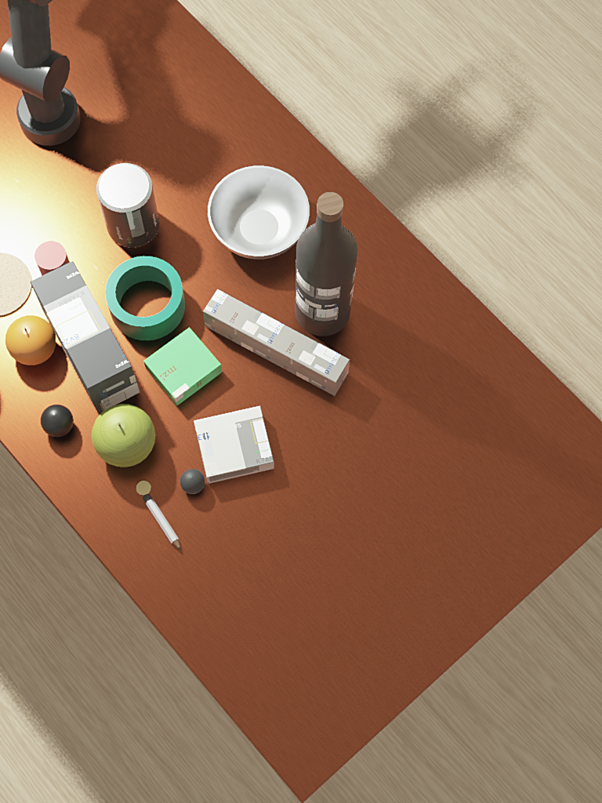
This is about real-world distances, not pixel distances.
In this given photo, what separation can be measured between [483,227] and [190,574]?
1.316 meters

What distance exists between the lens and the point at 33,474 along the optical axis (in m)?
1.627

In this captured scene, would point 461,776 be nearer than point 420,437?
No

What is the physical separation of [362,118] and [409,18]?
0.939ft

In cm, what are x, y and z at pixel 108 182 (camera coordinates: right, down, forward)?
(-25.5, -29.1, 165.1)

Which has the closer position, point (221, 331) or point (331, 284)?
point (331, 284)

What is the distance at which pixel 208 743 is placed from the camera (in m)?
2.271

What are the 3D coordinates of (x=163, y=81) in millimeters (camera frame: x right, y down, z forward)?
(-203, -472, 1834)

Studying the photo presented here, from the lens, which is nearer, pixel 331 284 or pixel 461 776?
pixel 331 284

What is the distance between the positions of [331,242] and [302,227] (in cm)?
23.3

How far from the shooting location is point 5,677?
7.566 ft

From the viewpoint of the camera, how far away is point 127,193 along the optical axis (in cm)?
164.5

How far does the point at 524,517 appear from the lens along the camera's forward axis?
5.299 feet

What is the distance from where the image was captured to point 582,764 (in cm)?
226.7

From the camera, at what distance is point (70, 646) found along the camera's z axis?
232.7 cm

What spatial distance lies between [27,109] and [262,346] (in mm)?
497

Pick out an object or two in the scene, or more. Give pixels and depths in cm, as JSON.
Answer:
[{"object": "pencil", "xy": [161, 520], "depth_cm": 159.8}, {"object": "can", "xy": [128, 205], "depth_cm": 163.9}]

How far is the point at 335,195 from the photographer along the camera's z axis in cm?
143.2
